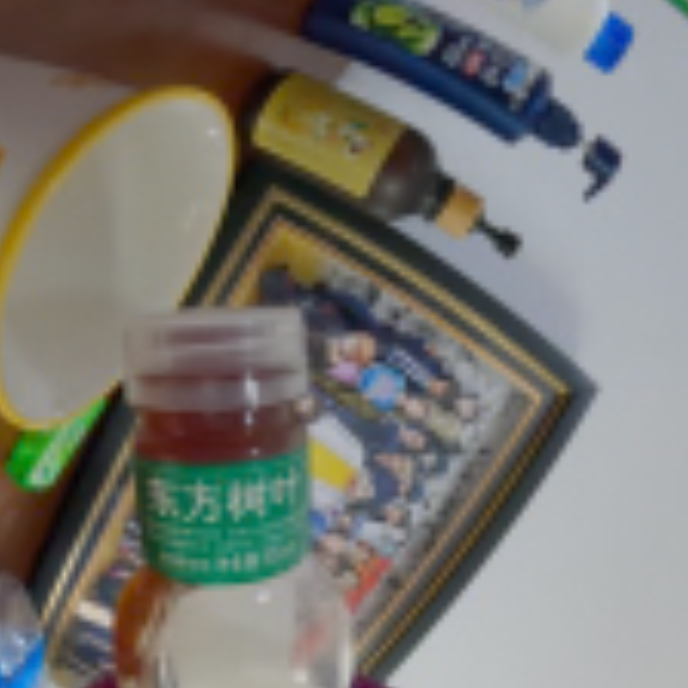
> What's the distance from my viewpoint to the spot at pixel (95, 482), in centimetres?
39.4
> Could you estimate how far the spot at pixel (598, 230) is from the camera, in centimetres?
50.2
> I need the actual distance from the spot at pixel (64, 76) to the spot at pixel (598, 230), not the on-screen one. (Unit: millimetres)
520
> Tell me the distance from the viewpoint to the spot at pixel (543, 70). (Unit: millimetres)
323
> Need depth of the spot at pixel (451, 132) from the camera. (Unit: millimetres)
503
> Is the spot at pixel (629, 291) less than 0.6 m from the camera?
yes
